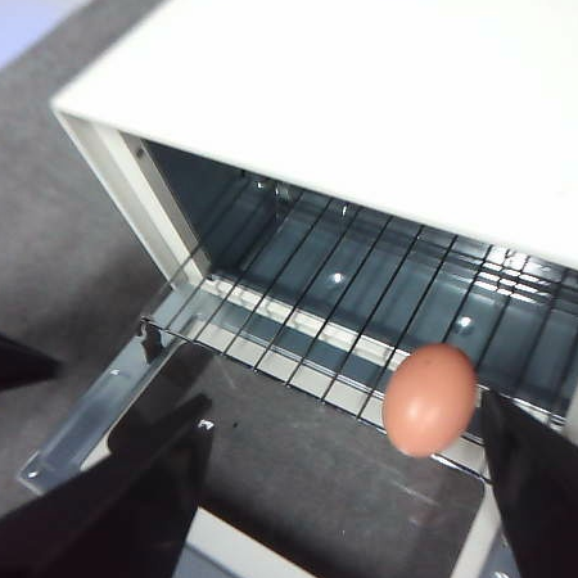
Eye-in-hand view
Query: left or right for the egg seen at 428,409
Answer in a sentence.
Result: For alignment with the egg seen at 428,409, the direction of travel is right.
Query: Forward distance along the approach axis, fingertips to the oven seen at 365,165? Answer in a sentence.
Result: Only counting the approach direction, the oven seen at 365,165 is forward of the fingertip plane by 13.8 centimetres.
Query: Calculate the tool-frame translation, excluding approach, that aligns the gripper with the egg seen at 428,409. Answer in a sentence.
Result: Aligning the claw with the egg seen at 428,409 in the end effector's frame takes 3.6 centimetres right and 7.6 centimetres down.
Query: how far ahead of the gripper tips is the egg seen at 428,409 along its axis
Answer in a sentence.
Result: The approach-axis offset between the TCP and the egg seen at 428,409 is 11.1 centimetres.
